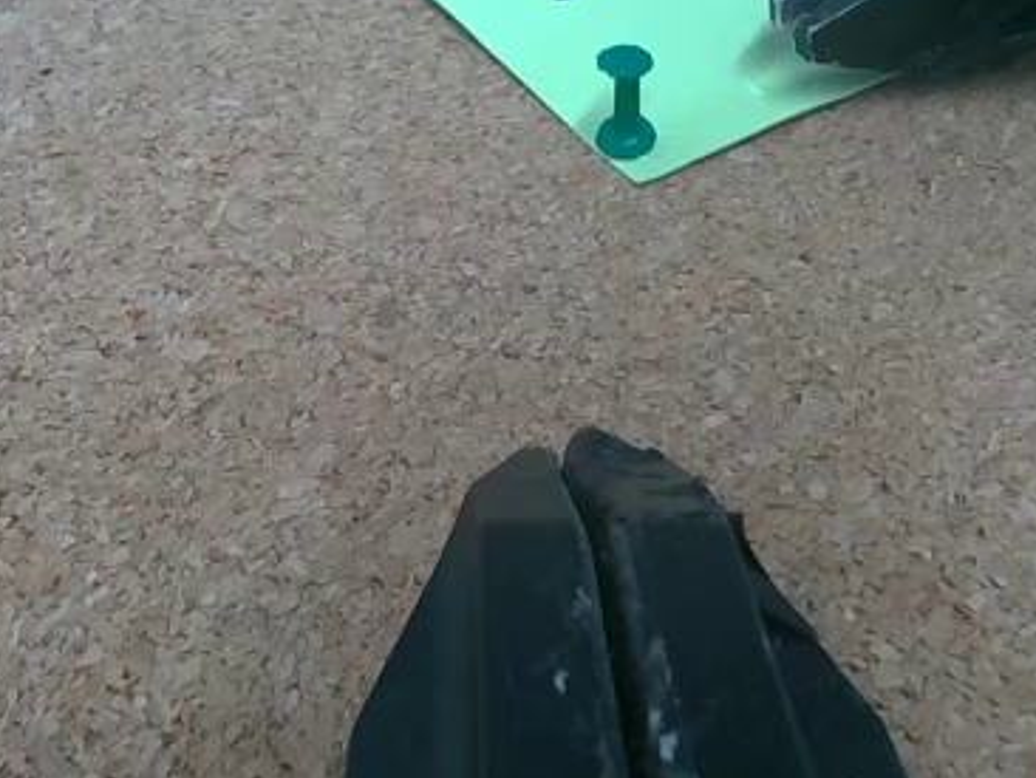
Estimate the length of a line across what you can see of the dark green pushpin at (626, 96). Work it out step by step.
Actual span ~ 1.4 cm
Edge pixels: (626, 46), (626, 157)
Apparent span = 157 - 46 = 111 px
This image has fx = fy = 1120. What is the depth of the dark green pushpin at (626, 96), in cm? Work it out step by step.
Distance = focal length * actual span / apparent span = 1120 * 1.4 / 111 = 14.1 cm
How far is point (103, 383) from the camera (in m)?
0.117
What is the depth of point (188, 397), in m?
0.116
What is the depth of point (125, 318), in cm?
12.3
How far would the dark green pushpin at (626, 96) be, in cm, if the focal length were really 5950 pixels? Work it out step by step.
Distance = focal length * actual span / apparent span = 5950 * 1.4 / 111 = 75.0 cm
